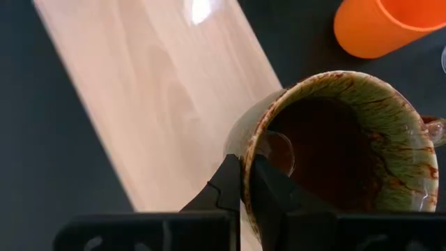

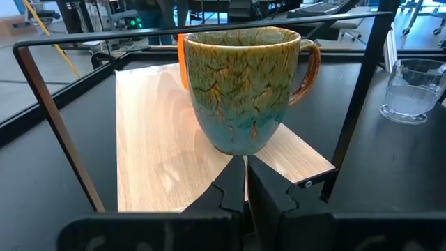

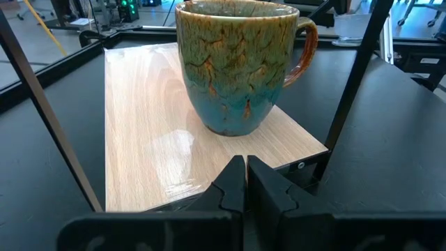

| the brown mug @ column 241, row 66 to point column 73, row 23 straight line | 577.4cm |
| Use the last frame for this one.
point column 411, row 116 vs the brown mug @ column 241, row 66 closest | the brown mug @ column 241, row 66 |
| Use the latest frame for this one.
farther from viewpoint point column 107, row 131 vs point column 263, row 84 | point column 107, row 131 |
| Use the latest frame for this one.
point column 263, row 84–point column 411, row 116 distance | 32.7cm |
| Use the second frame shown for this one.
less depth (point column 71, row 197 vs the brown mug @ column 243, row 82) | the brown mug @ column 243, row 82 |
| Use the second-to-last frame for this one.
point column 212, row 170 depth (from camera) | 22.3cm |
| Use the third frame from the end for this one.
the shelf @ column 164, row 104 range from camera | 25.0cm |
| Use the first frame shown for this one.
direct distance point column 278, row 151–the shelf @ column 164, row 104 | 13.4cm |
